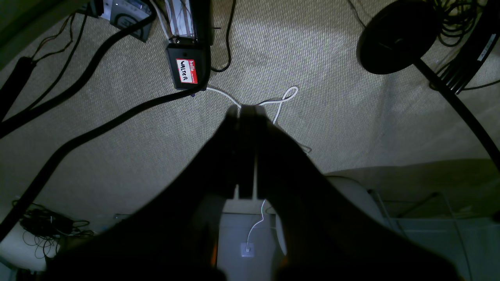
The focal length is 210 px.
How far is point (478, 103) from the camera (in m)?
0.894
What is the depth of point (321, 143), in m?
1.068
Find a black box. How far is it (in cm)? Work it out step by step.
Position in the image: (185, 70)
Opposite edges: (185, 44), (187, 88)
Size in the image = √((187 − 185)² + (88 − 44)²) = 44 px
True size ≈ 13.5 cm
Depth = focal length × true size / size in the image = 210 × 13.5 / 44 = 64.4 cm
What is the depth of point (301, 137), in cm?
102.7
